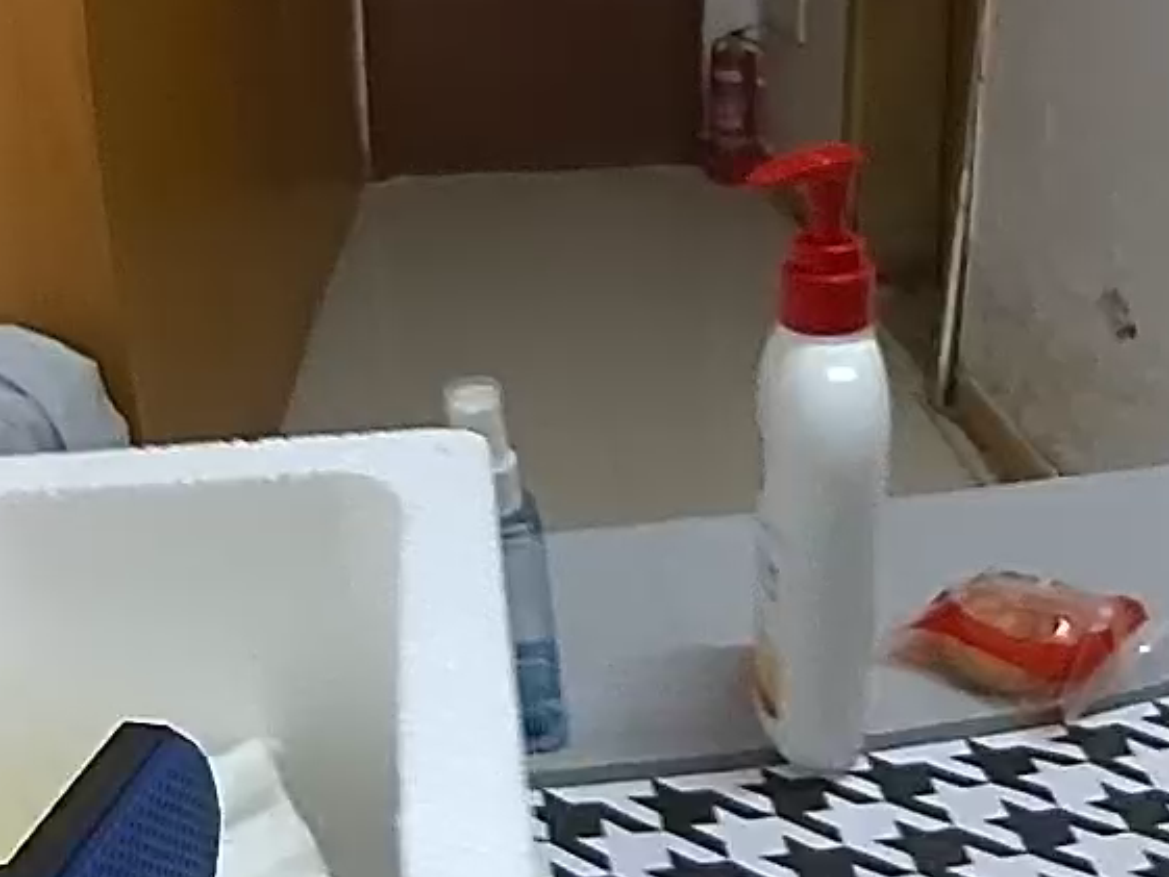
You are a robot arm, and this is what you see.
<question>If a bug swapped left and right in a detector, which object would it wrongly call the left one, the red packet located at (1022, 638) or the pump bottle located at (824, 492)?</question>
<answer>the red packet</answer>
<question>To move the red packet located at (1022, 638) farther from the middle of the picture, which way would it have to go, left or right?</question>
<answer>right</answer>
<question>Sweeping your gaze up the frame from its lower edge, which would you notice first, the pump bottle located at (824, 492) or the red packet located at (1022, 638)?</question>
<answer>the red packet</answer>
